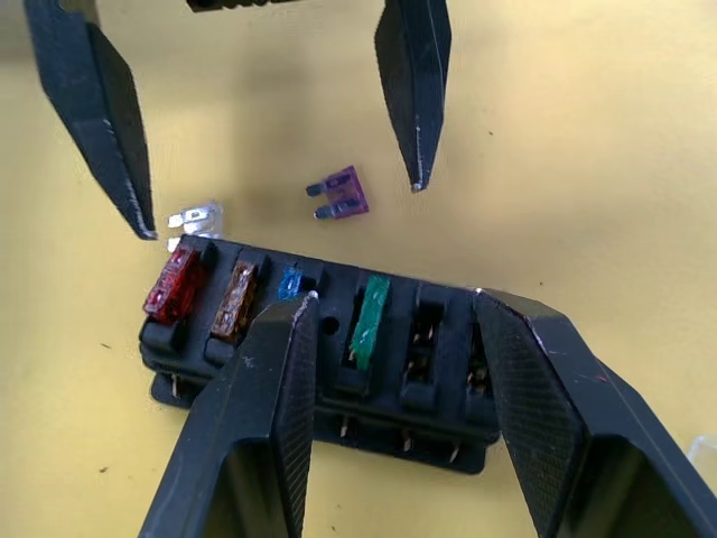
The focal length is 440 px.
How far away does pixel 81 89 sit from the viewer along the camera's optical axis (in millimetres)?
99

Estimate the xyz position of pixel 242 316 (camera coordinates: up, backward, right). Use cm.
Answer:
(-1.3, -11.2, -3.0)

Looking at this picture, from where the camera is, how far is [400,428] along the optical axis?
111 mm

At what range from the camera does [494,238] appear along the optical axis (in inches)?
6.02

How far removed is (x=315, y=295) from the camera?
111mm

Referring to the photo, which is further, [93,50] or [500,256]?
[500,256]

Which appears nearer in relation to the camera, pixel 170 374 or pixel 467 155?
pixel 170 374

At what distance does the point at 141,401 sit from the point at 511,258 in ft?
0.404

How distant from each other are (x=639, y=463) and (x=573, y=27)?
0.650 ft

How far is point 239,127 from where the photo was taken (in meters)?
0.169

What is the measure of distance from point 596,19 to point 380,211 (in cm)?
13.9

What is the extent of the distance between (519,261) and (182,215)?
0.377 feet

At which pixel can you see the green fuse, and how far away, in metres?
[370,318], 0.111 metres

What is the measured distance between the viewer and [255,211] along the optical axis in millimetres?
156

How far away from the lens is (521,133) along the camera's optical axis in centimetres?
17.1

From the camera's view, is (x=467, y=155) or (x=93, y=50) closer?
(x=93, y=50)

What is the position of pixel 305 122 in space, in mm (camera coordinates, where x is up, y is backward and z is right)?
(54, -170, -21)

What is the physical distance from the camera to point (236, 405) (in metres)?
0.062
